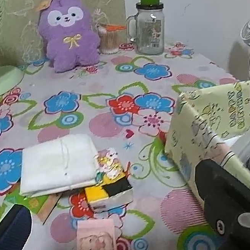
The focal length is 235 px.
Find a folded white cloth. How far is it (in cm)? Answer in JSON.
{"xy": [58, 164], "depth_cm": 25.4}
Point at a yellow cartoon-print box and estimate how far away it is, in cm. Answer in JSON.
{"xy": [217, 111], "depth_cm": 27.3}
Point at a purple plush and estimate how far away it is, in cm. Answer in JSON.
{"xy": [68, 33], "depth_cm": 52.3}
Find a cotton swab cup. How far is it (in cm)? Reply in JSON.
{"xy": [108, 39], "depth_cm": 60.3}
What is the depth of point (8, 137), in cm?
37.6
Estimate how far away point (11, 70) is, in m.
0.56
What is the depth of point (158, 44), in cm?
58.6
